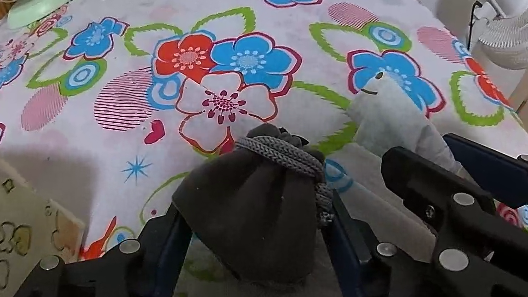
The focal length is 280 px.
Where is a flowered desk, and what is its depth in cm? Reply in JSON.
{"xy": [207, 19], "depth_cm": 25.9}
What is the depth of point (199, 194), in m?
0.09
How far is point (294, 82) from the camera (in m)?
0.20
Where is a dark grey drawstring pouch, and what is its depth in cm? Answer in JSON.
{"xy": [257, 213], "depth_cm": 9.1}
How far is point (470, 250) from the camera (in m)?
0.05
